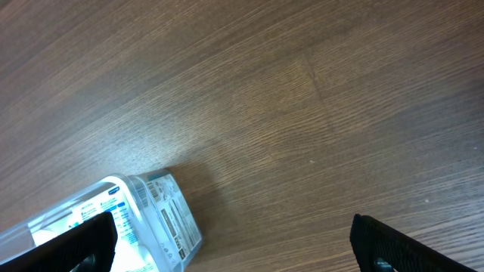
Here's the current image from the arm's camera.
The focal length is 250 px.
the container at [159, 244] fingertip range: 17.2 cm
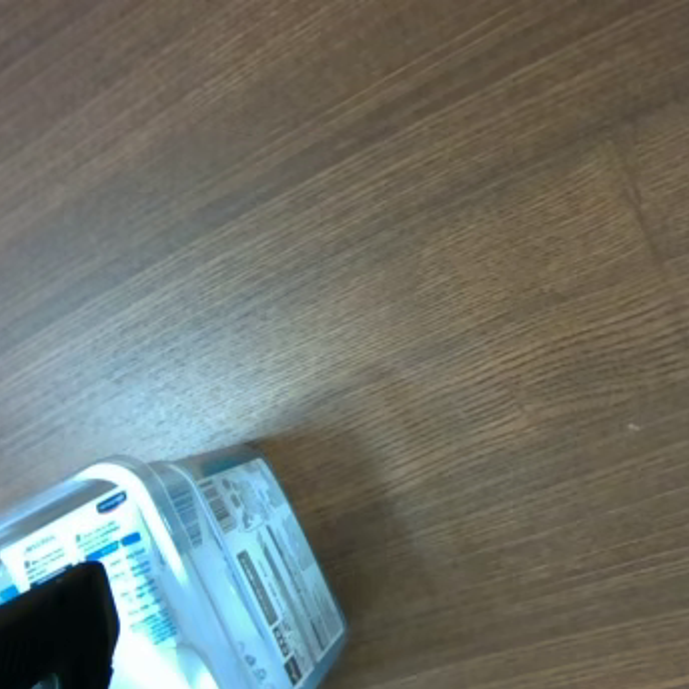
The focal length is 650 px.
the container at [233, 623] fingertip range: 17.4 cm
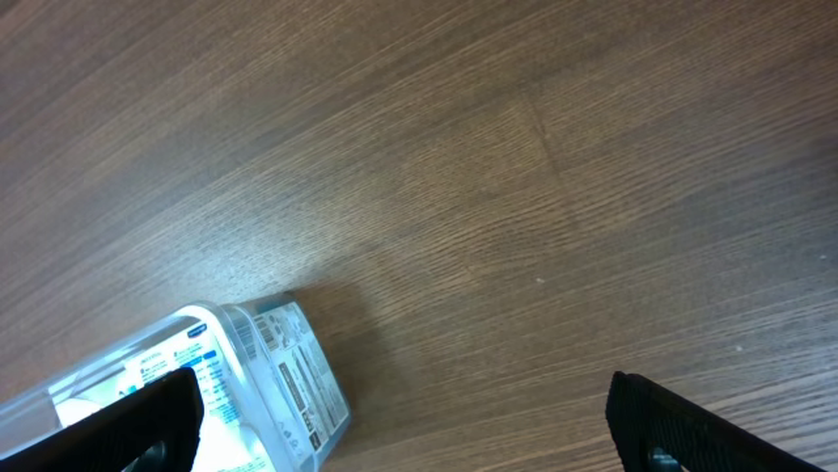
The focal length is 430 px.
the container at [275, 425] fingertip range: 17.1 cm
